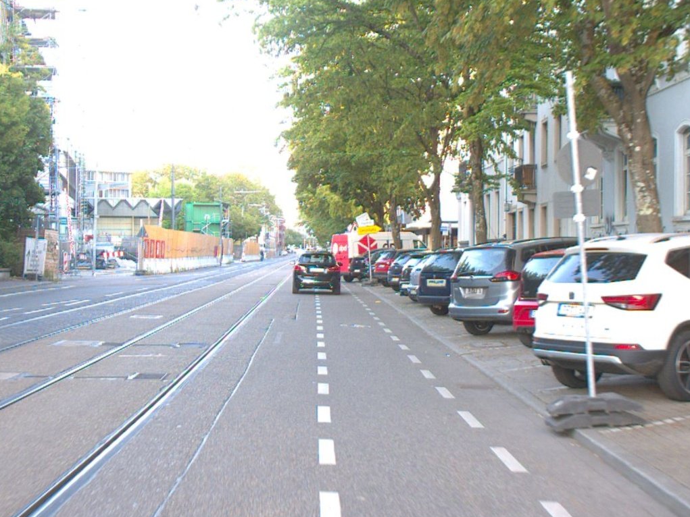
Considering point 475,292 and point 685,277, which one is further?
point 475,292

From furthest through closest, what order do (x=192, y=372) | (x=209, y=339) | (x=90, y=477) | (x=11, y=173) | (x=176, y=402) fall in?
1. (x=11, y=173)
2. (x=209, y=339)
3. (x=192, y=372)
4. (x=176, y=402)
5. (x=90, y=477)

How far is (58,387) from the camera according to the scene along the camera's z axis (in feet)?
37.1

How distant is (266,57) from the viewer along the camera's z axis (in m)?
31.2

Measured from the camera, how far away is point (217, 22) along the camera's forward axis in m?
29.9

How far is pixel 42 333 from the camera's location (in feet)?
60.2

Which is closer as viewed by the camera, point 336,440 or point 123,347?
point 336,440

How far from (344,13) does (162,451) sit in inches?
967

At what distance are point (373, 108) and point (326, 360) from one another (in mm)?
27648

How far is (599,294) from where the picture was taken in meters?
11.2

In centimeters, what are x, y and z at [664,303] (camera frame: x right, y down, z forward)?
(314, 42, 1099)

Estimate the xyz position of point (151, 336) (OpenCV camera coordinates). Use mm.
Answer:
(-3236, 1241, 18023)

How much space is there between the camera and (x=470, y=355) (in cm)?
1630

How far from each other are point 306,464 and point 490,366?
7.07 m

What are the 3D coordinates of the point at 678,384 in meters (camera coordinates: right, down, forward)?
(3.30, 1.19, 11.06)

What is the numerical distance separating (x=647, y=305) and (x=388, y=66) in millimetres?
25171

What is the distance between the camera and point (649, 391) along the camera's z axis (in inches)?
451

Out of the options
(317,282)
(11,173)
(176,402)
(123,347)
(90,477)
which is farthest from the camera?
(11,173)

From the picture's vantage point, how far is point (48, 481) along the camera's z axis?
265 inches

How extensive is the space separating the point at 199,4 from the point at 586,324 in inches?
430

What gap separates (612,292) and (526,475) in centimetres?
403

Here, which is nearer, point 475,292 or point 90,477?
point 90,477

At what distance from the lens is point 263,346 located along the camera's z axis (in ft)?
54.8
